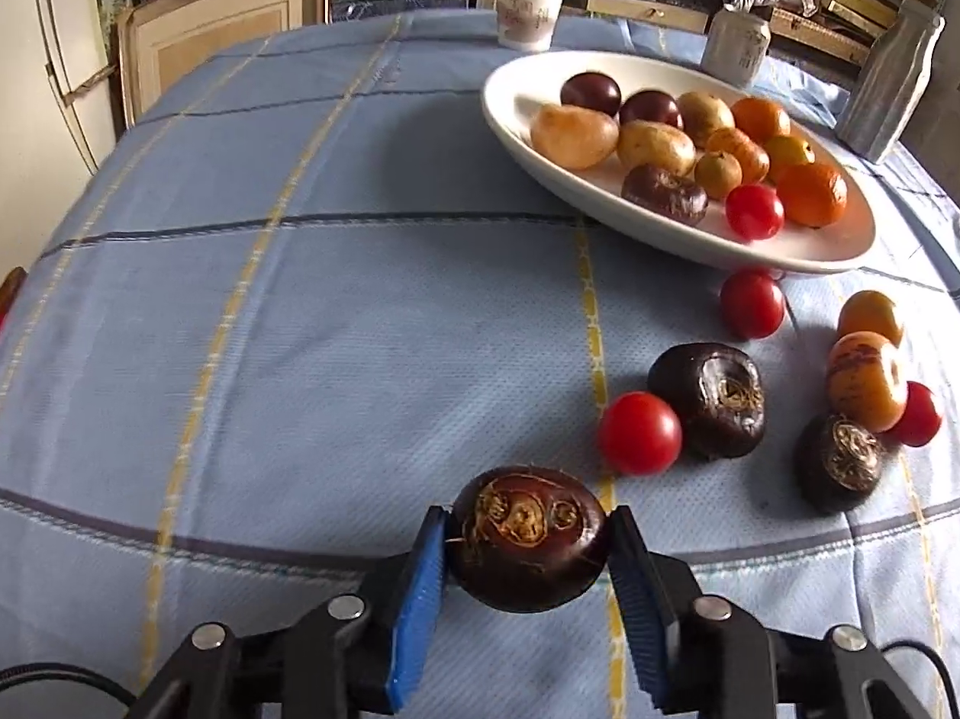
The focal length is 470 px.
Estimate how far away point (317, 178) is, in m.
0.225
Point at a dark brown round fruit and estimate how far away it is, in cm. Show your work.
Position in the image: (532, 550)
Endpoints: (460, 539), (601, 539)
Size in pixels = 601 - 460 = 141 px
Actual size ≈ 3.4 cm
Distance from the camera = focal length * actual size / size in pixels = 470 * 3.4 / 141 = 11.3 cm
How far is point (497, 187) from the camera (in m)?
0.231
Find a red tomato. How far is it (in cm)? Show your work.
Position in the image: (638, 433)
Endpoints: (640, 391), (640, 474)
Size in pixels = 474 - 391 = 83 px
Actual size ≈ 2.7 cm
Distance from the camera = focal length * actual size / size in pixels = 470 * 2.7 / 83 = 15.3 cm
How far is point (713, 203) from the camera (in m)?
0.231
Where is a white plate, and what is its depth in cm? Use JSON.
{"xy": [523, 85], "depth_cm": 25.6}
